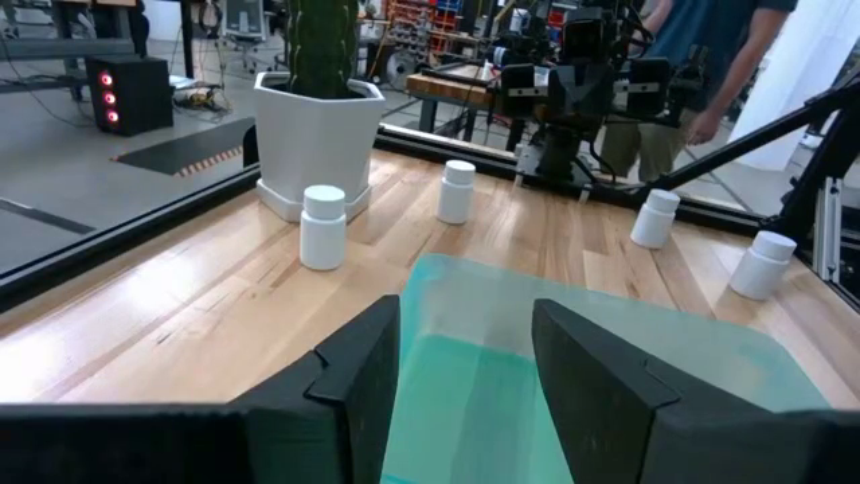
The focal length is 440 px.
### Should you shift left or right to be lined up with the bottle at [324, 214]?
Left

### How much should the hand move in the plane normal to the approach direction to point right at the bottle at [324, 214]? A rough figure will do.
0.11 metres to the left, 0.05 metres down

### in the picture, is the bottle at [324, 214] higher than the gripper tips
Yes

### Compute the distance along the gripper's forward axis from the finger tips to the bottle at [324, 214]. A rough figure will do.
Approximately 0.28 metres

